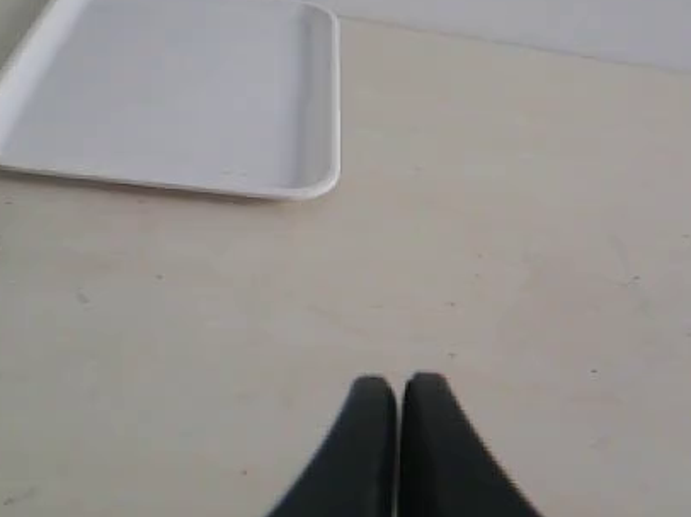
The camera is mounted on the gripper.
At which pixel can you see the tray, and how far away, in centimeters?
(165, 85), 53 cm

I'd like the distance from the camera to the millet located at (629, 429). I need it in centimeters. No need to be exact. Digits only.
not in this picture

